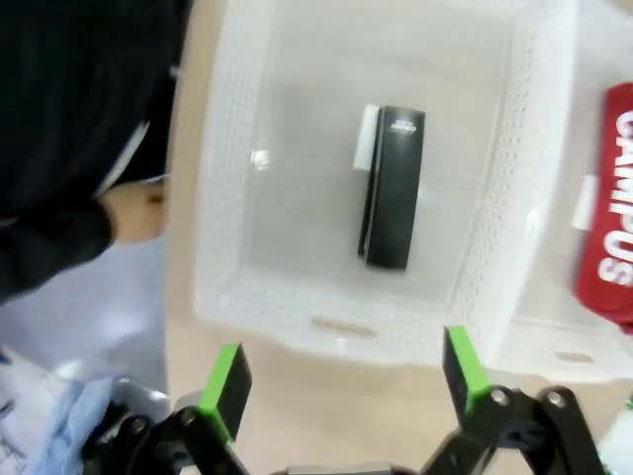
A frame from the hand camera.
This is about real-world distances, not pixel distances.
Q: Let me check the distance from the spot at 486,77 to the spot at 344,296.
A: roughly 217 mm
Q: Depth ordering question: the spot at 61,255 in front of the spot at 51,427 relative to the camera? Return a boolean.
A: true
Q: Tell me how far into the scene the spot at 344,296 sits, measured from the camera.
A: roughly 301 mm
